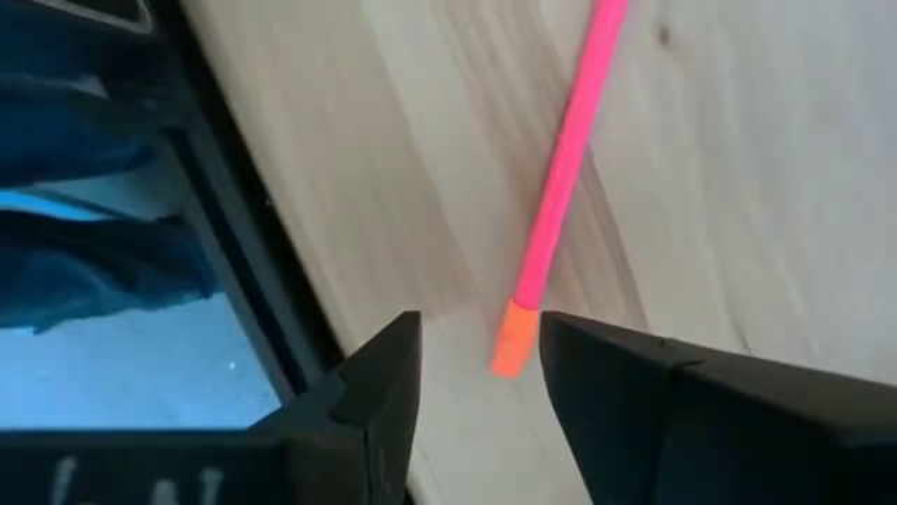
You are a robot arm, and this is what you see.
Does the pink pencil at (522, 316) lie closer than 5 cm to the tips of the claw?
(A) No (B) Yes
(B)

